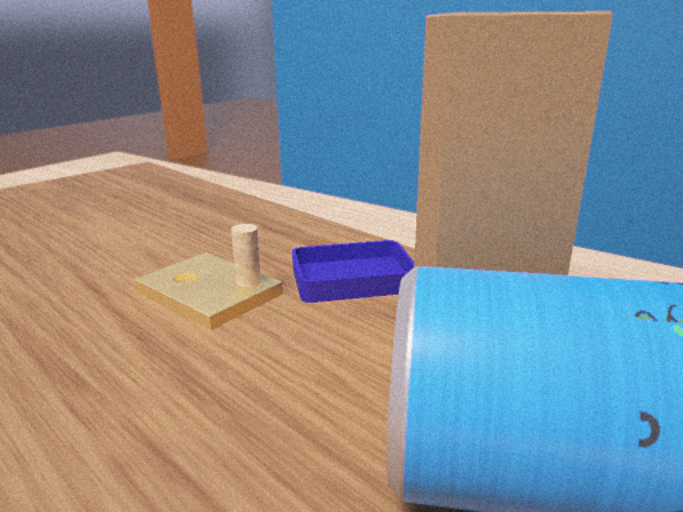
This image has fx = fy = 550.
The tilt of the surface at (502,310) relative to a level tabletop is 19 degrees.
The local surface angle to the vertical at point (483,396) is 33 degrees.
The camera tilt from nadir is 67 degrees.
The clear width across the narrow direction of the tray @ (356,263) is 0.05 metres.
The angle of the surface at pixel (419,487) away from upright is 16 degrees.
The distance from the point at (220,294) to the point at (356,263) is 0.09 metres.
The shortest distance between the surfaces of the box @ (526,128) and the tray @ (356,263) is 0.04 metres.
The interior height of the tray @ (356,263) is 0.01 metres.
